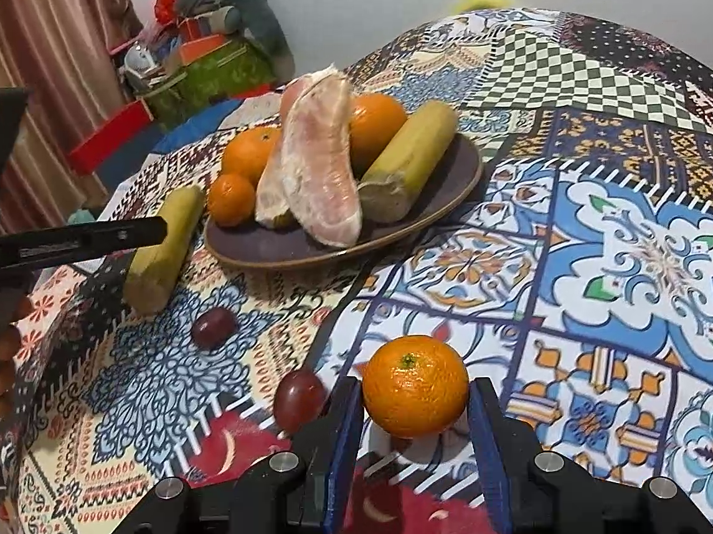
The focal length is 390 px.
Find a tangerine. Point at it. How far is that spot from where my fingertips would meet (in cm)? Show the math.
Where the fingertips would meet: pixel (414, 403), depth ≈ 12.9 cm
Tangerine: pixel (414, 383), depth ≈ 11.1 cm
Ahead = object depth - fingertip depth = 11.1 - 12.9 = -1.8 cm
Right of the fingertips ≈ 0.0 cm
Down from the fingertips ≈ -1.1 cm
Straight-line distance = √(ahead² + right² + down²) = √((-1.8)² + 0.0² + (-1.1)²) = 2.1 cm
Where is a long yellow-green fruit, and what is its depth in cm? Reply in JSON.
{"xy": [393, 183], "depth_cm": 19.4}
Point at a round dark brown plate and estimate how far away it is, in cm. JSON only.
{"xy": [248, 245], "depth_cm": 22.7}
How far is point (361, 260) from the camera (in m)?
0.204
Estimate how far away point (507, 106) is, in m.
0.324
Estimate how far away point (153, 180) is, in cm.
37.9
